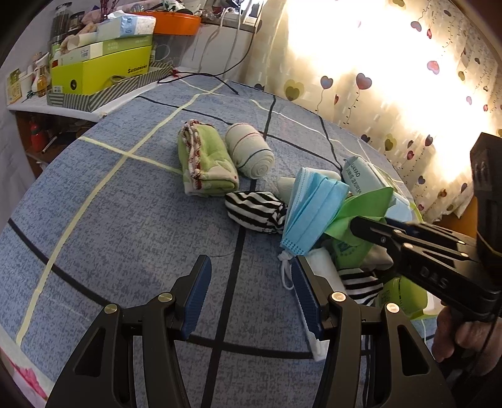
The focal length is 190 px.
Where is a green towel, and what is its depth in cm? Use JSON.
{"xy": [210, 173], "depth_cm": 17.9}
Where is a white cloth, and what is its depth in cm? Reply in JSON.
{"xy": [250, 152], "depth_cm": 21.2}
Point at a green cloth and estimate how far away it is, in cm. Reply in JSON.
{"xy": [351, 249], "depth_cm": 16.6}
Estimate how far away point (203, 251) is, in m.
0.16
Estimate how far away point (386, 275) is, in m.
0.19
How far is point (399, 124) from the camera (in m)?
0.55
